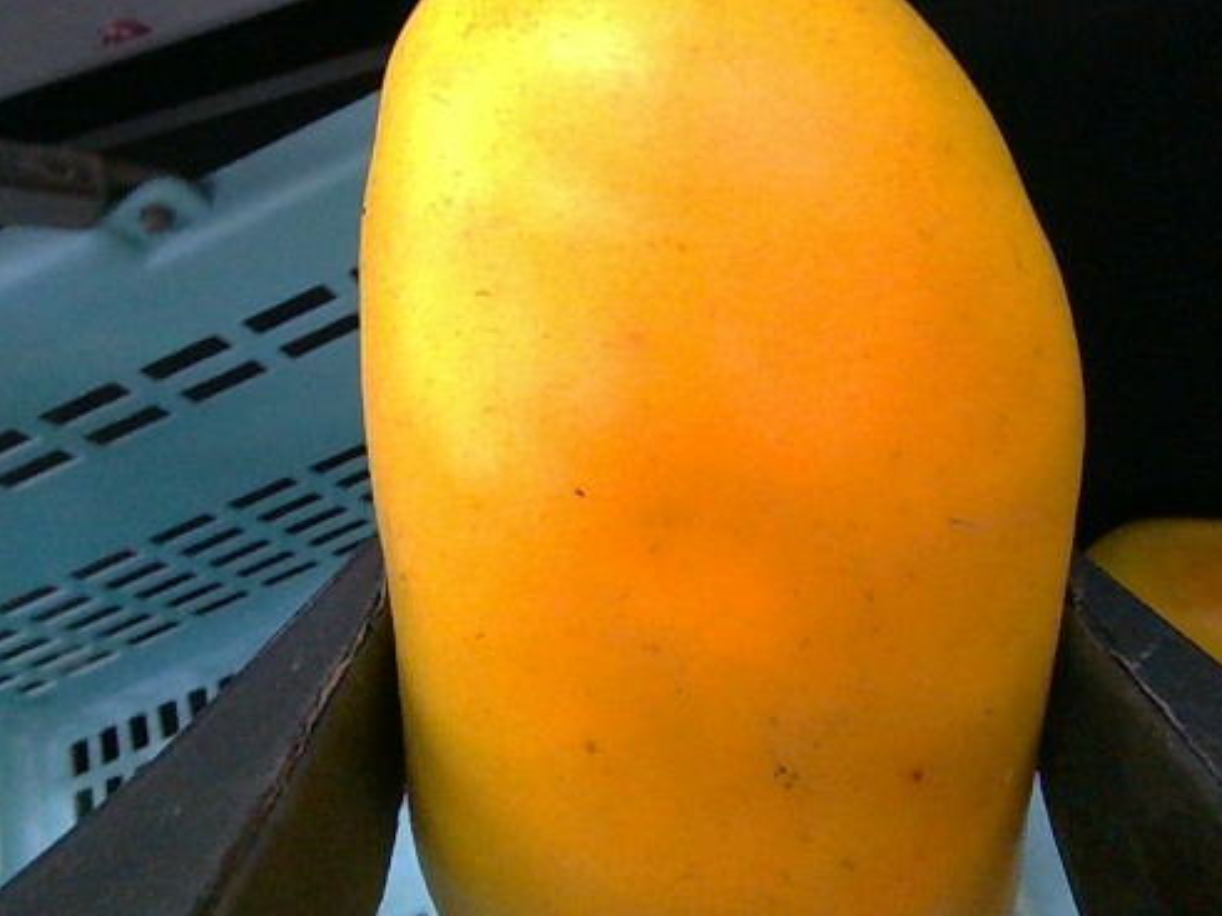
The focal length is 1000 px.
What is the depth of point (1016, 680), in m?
0.074
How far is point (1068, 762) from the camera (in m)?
0.080
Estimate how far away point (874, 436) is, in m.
0.066
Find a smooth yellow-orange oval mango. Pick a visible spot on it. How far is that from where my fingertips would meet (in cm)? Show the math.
Where the fingertips would meet: at (713, 553), depth ≈ 10.0 cm
Smooth yellow-orange oval mango: at (708, 416), depth ≈ 6.5 cm
Ahead = object depth − fingertip depth = 6.5 − 10.0 = -3.5 cm
Right of the fingertips ≈ -0.3 cm
Down from the fingertips ≈ -1.7 cm
Distance = √(ahead² + right² + down²) = √((-3.5)² + (-0.3)² + (-1.7)²) = 3.9 cm
